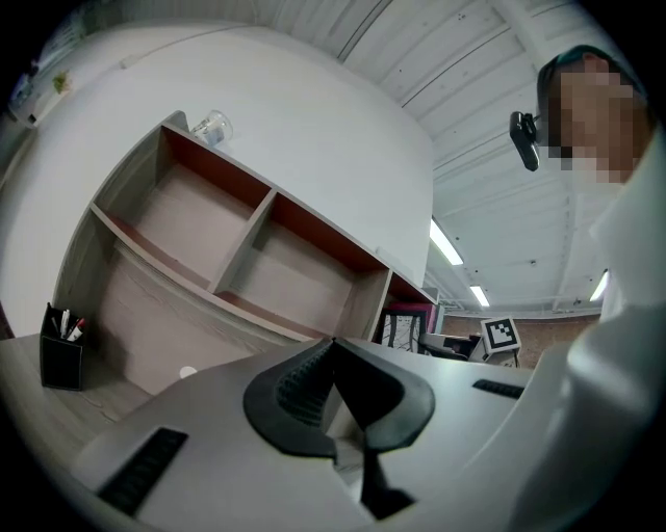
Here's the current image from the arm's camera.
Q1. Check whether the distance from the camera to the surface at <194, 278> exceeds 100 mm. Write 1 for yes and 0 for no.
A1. 1

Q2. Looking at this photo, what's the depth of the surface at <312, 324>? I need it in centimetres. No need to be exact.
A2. 39 cm.

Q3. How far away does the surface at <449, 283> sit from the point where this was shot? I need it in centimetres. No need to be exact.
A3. 343 cm.

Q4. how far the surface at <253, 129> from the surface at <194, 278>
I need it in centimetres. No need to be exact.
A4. 47 cm.

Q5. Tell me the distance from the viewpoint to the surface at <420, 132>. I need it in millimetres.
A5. 1022 mm.

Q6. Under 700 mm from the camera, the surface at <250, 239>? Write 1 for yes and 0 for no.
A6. 1

